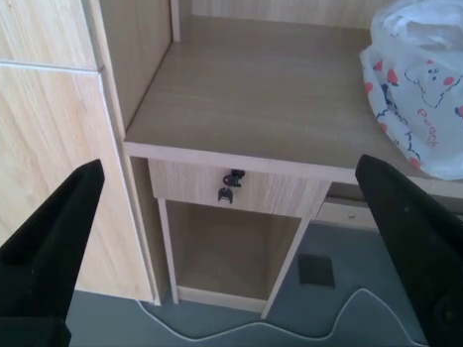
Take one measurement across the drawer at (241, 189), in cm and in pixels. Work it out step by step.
Actual size ≈ 25.3 cm
Edges: (150, 178), (304, 198)
Size in the image = √((304 − 150)² + (198 − 178)²) = 155 px
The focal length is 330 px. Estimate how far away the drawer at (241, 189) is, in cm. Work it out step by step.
Distance = focal length × actual size ÷ size in the image = 330 × 25.3 ÷ 155 = 53.9 cm
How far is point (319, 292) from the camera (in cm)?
102.0
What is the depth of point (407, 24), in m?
0.551
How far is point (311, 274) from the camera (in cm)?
105.5
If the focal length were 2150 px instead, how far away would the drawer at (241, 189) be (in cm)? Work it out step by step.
Distance = focal length × actual size ÷ size in the image = 2150 × 25.3 ÷ 155 = 350.9 cm
